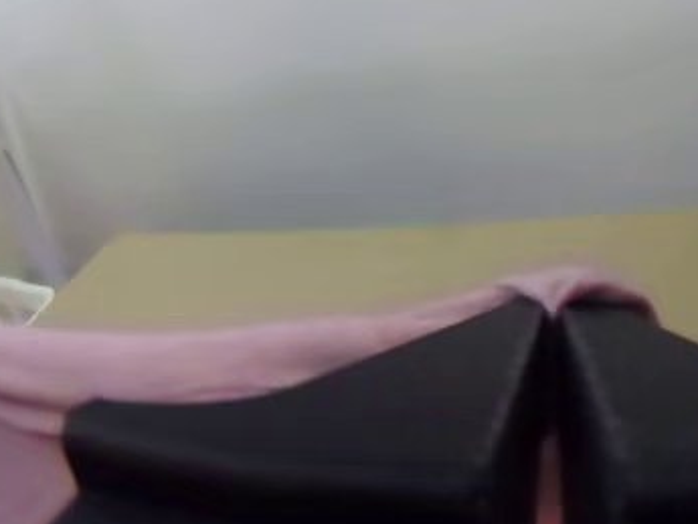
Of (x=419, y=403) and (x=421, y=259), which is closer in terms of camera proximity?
(x=419, y=403)

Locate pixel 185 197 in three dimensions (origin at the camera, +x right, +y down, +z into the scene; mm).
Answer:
(-252, -88, 1039)

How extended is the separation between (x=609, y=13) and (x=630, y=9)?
2.0cm

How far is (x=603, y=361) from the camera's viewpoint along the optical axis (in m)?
0.065

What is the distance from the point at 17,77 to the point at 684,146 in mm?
1026

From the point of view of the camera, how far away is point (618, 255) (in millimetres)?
575

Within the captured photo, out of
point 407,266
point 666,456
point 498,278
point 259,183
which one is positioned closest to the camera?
point 666,456

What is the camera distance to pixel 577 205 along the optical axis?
739 millimetres

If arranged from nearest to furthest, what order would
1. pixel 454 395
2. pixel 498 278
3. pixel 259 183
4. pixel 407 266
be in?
pixel 454 395, pixel 498 278, pixel 407 266, pixel 259 183

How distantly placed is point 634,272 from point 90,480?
1.842ft

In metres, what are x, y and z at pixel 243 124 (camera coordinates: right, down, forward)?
(-0.140, -0.171, 0.888)

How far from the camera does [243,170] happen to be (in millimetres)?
942

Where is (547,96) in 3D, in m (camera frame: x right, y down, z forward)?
(0.200, -0.169, 0.672)

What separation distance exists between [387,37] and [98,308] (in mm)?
525

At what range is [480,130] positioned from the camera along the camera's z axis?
2.406ft

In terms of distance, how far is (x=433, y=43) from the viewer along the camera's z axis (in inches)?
27.28

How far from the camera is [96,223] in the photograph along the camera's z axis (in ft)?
3.962

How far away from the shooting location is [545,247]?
2.069 ft

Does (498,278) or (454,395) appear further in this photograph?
(498,278)

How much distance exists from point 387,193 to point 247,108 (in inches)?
8.22

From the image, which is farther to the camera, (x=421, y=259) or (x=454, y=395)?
(x=421, y=259)

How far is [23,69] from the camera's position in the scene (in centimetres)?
103.9

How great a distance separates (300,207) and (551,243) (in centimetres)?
40.0
